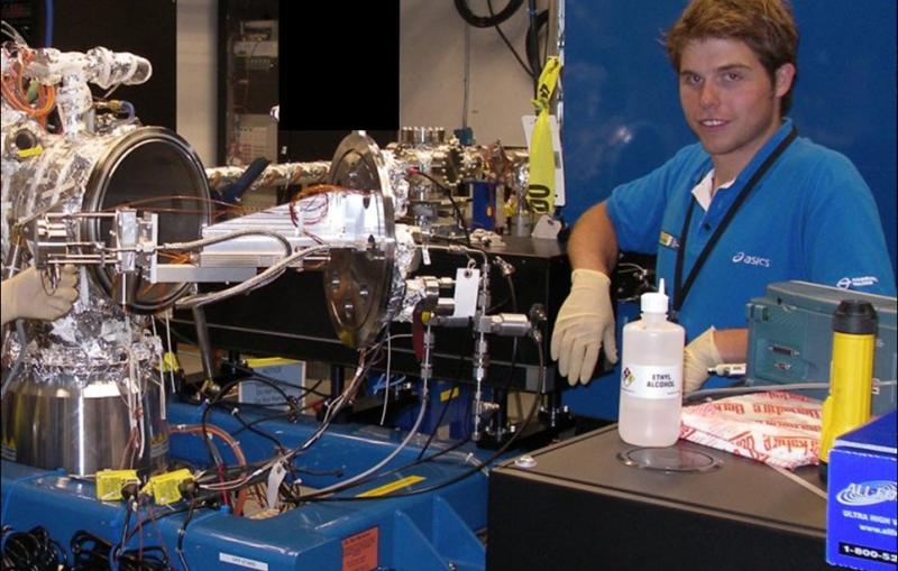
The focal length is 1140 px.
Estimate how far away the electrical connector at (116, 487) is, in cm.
168.4
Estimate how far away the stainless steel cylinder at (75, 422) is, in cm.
177.5
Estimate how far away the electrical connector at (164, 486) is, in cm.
169.0
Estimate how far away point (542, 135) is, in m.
2.76
